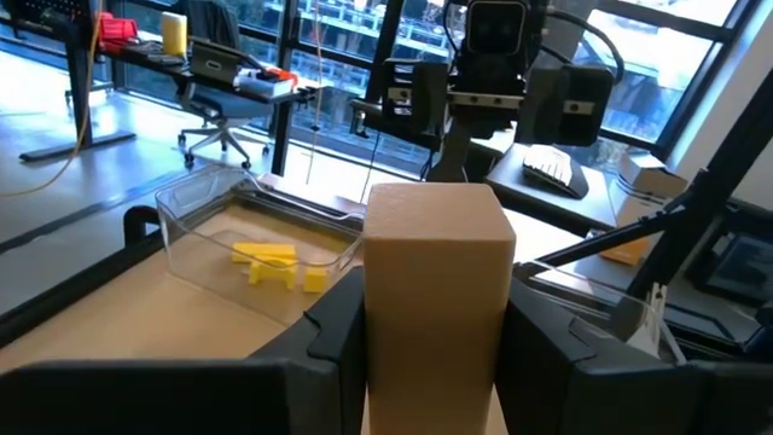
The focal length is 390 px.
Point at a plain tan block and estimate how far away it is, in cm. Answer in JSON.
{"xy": [433, 290], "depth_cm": 7.8}
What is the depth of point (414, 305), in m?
0.08
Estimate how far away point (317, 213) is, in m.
0.76
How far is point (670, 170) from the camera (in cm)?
292.9
